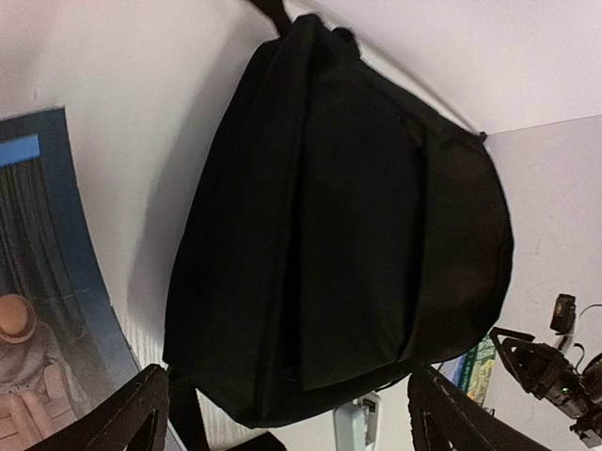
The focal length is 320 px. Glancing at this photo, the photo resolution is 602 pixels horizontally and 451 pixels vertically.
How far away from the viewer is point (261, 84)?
0.717 feet

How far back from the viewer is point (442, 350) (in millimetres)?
293

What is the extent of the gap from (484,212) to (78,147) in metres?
0.41

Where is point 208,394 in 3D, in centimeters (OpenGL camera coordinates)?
(-4.9, -10.2, -16.4)

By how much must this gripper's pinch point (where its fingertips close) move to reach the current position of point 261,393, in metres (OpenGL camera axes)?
(-0.019, -0.048, -0.072)

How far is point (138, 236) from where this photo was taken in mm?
191

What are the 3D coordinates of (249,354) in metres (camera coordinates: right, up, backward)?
(-0.024, -0.075, -0.167)

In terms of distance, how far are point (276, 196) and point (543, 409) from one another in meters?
0.89

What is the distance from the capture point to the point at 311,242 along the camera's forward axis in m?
0.20

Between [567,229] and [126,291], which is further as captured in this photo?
[567,229]

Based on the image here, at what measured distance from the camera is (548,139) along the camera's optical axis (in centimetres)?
61.2

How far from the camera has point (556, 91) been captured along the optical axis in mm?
462

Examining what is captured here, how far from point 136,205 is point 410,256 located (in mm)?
218

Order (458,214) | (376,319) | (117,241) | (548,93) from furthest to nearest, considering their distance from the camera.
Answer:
1. (548,93)
2. (458,214)
3. (376,319)
4. (117,241)

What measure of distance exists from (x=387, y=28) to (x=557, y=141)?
0.57 meters

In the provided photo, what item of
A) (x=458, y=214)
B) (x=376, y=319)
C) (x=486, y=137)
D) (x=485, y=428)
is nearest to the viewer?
(x=485, y=428)

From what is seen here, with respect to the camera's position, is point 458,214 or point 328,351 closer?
point 328,351

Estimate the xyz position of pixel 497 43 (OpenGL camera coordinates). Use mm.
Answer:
(315, 272, -373)

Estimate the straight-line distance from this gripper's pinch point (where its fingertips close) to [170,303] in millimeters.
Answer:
106

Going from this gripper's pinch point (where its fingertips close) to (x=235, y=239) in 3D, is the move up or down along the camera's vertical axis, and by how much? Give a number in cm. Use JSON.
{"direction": "up", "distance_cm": 4.1}

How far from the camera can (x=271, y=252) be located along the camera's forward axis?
0.18 metres

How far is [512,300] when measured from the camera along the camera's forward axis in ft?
2.17

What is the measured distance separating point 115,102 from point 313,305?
0.613 feet

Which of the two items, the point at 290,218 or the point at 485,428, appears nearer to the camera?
the point at 485,428

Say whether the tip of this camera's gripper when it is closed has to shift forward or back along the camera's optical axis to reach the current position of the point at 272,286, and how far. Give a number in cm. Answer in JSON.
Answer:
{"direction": "forward", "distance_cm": 8.1}

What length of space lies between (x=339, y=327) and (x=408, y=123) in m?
0.19

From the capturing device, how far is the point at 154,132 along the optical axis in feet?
0.66
